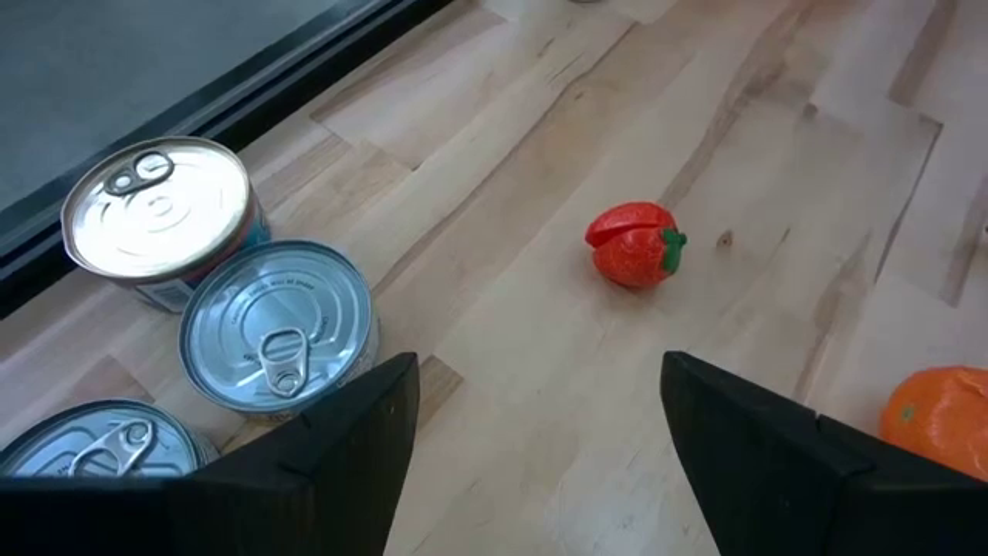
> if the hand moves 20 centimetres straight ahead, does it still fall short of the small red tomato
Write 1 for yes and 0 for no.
0
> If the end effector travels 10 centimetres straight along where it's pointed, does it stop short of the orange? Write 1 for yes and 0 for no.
0
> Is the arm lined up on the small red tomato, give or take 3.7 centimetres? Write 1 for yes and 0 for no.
0
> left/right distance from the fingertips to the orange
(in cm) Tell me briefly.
The TCP must translate sideways to align with the orange, by 17.6 centimetres right.
